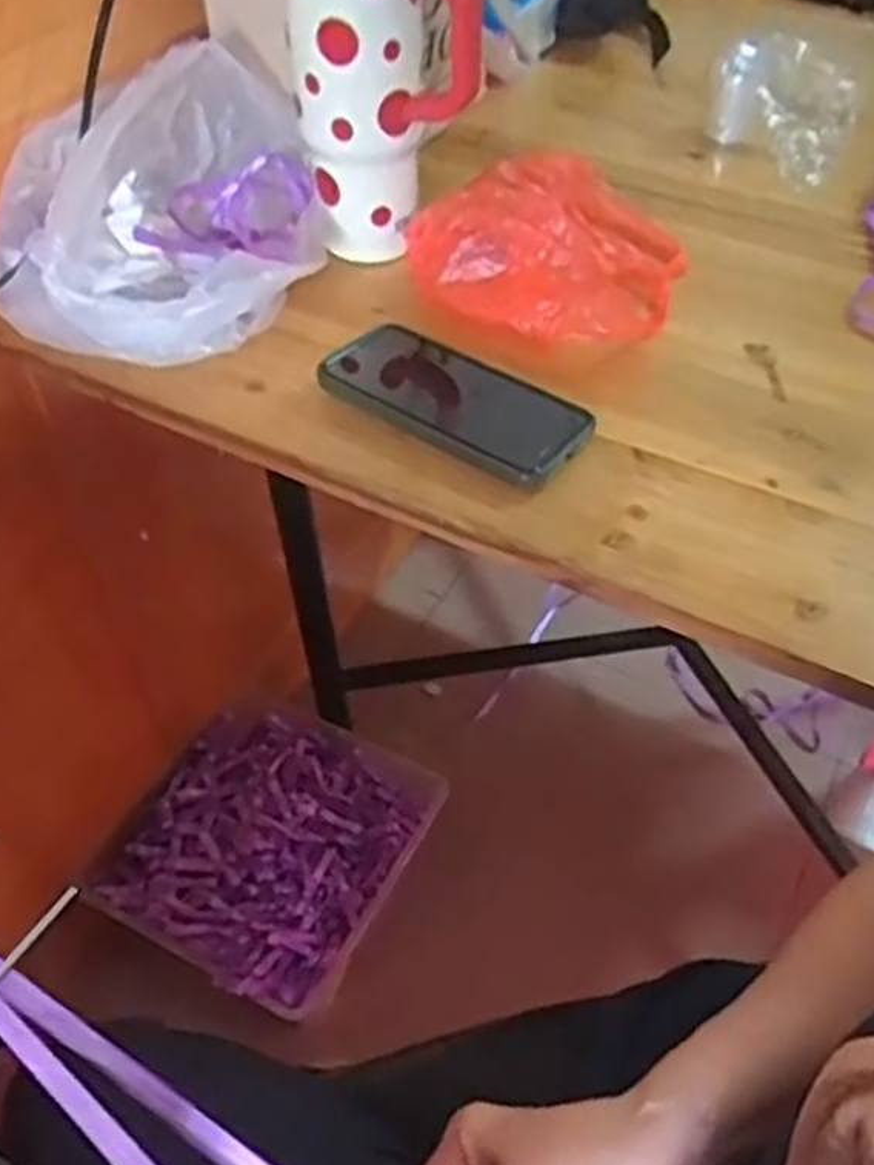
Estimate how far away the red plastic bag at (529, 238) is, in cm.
68.0
